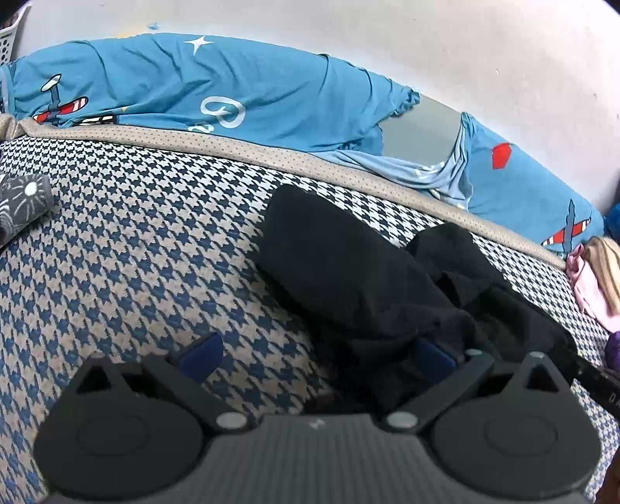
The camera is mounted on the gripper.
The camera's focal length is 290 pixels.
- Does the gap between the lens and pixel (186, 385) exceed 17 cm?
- no
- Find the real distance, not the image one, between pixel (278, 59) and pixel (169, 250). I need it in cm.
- 32.1 cm
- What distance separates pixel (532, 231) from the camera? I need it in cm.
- 49.1 cm
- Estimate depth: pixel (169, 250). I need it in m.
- 0.257 m
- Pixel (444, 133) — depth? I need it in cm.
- 40.6 cm
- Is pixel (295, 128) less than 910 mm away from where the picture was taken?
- yes
